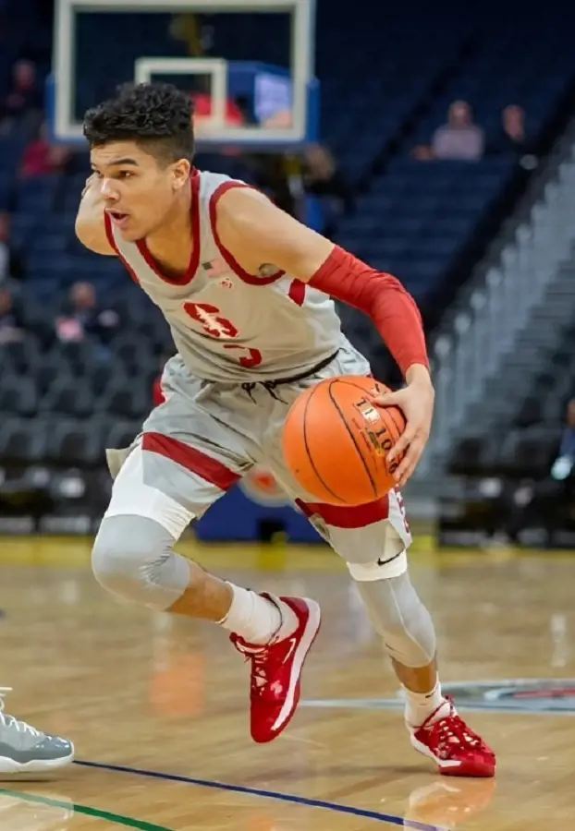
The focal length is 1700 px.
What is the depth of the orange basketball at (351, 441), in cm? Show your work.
Opposite edges: (344, 375), (344, 506)
True size ≈ 29.4 cm
Size in the image = 506 - 375 = 131 px
Distance from the camera = focal length · true size / size in the image = 1700 · 29.4 / 131 = 381.5 cm
